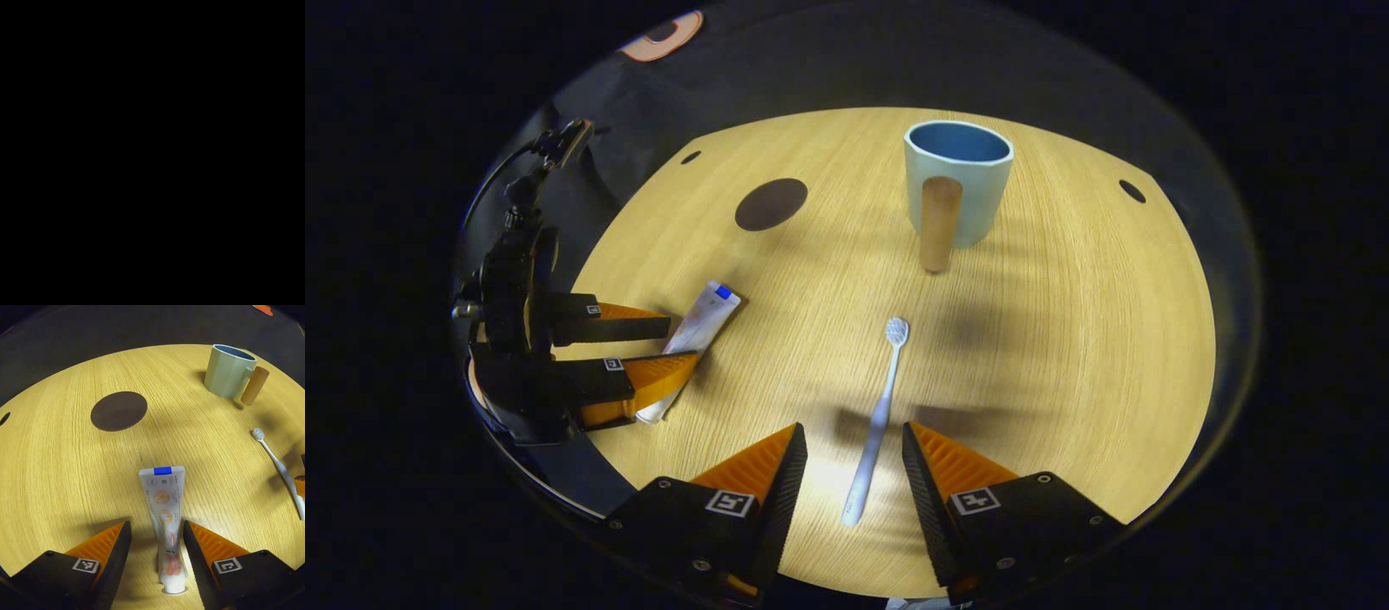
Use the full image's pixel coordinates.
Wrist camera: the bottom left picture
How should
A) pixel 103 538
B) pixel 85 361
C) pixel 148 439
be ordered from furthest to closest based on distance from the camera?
pixel 85 361 > pixel 148 439 > pixel 103 538

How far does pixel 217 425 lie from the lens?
207 millimetres

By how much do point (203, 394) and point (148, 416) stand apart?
118 mm

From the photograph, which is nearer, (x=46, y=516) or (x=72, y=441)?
(x=46, y=516)

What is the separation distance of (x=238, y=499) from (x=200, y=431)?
0.394ft

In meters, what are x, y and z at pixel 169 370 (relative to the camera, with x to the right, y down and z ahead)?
(0.036, -0.224, 0.282)

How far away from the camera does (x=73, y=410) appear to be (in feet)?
0.807

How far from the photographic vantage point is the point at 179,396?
236 millimetres

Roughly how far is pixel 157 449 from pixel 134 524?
112mm

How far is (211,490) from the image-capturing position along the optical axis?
16.7 centimetres

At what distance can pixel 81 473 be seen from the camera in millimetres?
188

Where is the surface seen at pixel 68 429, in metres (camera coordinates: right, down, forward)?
(-0.147, -0.056, 0.225)

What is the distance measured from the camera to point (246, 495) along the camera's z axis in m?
0.159

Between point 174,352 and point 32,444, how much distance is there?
1.486 feet

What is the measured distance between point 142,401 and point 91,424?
9.6cm

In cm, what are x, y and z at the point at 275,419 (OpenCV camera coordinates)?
(23.8, -8.7, 20.8)

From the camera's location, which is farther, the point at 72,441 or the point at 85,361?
the point at 85,361

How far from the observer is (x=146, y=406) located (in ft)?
0.747

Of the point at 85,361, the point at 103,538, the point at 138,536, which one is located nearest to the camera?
the point at 103,538

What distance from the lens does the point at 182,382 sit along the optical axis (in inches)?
10.15

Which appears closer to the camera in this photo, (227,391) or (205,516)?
(205,516)

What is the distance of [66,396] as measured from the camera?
0.272 meters

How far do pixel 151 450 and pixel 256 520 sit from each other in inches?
7.14
